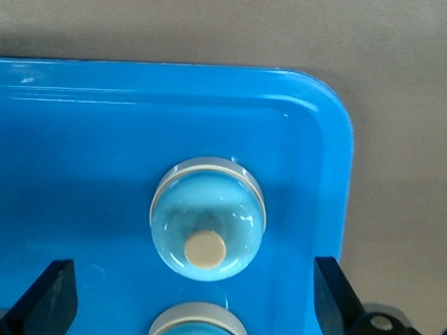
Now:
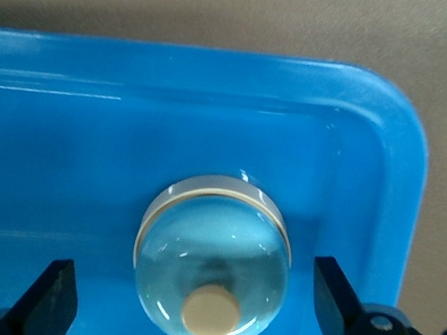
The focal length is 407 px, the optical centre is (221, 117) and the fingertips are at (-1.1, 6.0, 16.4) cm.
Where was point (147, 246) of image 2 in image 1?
[158, 208]
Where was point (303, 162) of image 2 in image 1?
[271, 144]
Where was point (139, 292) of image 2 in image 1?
[154, 241]
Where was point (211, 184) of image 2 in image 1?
[204, 162]
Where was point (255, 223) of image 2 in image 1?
[237, 188]
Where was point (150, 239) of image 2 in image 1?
[160, 203]
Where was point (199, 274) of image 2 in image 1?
[196, 223]
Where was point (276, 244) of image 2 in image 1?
[252, 202]
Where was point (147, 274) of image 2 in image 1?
[159, 228]
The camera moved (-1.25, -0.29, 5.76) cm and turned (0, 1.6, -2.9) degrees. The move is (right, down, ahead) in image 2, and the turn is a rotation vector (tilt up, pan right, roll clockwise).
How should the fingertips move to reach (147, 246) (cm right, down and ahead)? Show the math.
In image 1: (158, 208)
Lens distortion: small
Corrected for the turn = (158, 208) rotated by (0, -1.6, 2.9) degrees = (142, 205)
Parallax in y = 205 − 246 = -41 px
Pixels from centre = 205 − 117 = 88 px
Depth = (focal length × move down − pixels from centre × move ahead) / parallax = (407 × (-0.29) − 88 × 5.76) / (-41) = (-118.03 − 506.88) / (-41) = -624.91 / (-41) = 15.2 cm
Right of the camera = (x − centre x) × depth / focal length = (147 − 221) × 15.2 / 407 = -2.8 cm
Down from the camera = (y − centre y) × depth / focal length = (246 − 117) × 15.2 / 407 = 4.8 cm
Offset = (right, down, depth) − fingertips = (-2.8, 4.8, 15.2) − (-1.1, 6.0, 16.4) = (-1.7, -1.2, -1.2) cm
Is that point where the fingertips would close? maybe
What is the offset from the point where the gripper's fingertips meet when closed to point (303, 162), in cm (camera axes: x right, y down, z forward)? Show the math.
In image 1: (271, 144)
Lens distortion: small
Corrected for the turn = (271, 144) rotated by (0, -1.6, 2.9) degrees = (258, 146)
Parallax in x = 258 − 303 = -45 px
Pixels from centre = 258 − 221 = 37 px
Depth = (focal length × move right − pixels from centre × move ahead) / parallax = (407 × (-1.25) − 37 × 5.76) / (-45) = (-508.75 − 213.12) / (-45) = -721.87 / (-45) = 16.0 cm
Right of the camera = (x − centre x) × depth / focal length = (303 − 221) × 16.0 / 407 = 3.2 cm
Down from the camera = (y − centre y) × depth / focal length = (162 − 117) × 16.0 / 407 = 1.8 cm
Offset = (right, down, depth) − fingertips = (3.2, 1.8, 16.0) − (-1.1, 6.0, 16.4) = (4.3, -4.2, -0.4) cm
Is that point where the fingertips would close? no
